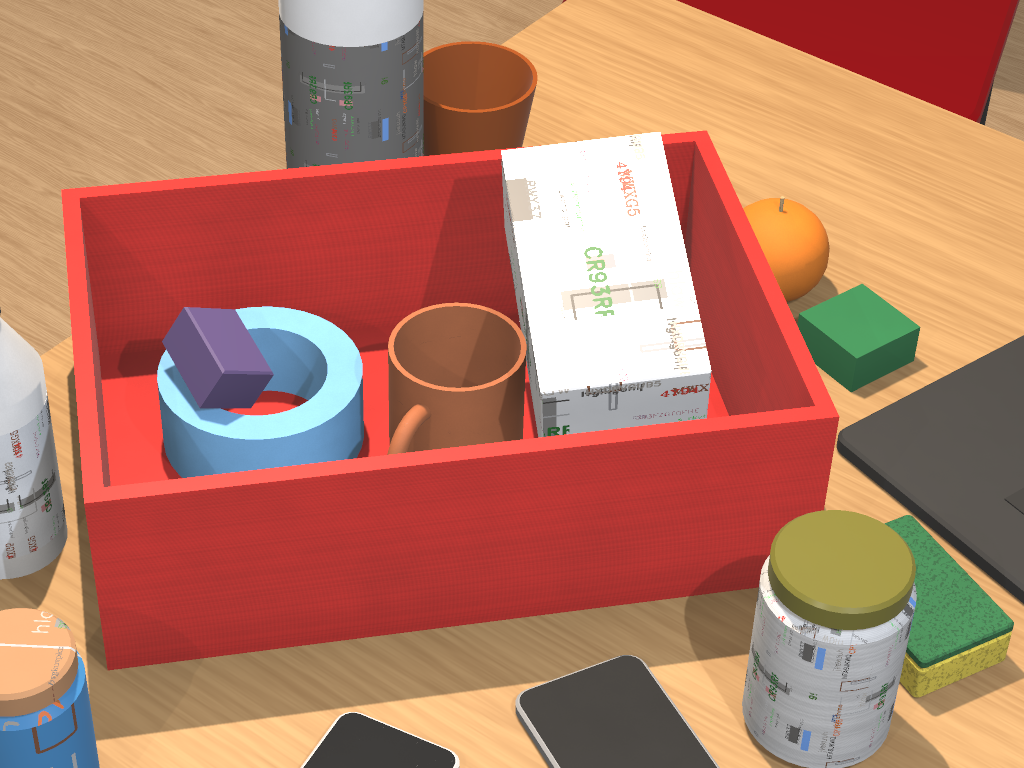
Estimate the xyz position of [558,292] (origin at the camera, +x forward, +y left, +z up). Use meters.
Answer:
(1.148, -0.024, 0.048)

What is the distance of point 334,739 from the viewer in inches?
42.99

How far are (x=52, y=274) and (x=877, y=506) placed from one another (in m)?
1.583

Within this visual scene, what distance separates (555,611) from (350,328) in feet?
0.857

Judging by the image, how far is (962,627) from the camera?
113.2 cm

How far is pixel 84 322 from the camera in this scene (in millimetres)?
1157

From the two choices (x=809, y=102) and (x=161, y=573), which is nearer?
(x=161, y=573)

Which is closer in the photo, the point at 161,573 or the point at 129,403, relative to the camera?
the point at 161,573

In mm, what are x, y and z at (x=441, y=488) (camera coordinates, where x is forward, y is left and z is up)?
(1095, 35, -52)

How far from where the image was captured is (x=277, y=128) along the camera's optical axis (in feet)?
9.387

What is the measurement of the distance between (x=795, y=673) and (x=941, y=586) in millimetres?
140

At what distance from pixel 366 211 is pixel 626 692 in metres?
0.340

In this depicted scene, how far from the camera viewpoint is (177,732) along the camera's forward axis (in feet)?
3.619

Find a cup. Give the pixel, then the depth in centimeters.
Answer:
(476, 88), 146.7 centimeters

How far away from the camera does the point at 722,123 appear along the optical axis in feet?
5.013

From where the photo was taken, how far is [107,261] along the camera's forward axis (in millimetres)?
1273

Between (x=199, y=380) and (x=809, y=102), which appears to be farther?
(x=809, y=102)

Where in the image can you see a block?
(217, 358)

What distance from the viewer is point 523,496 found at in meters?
1.110
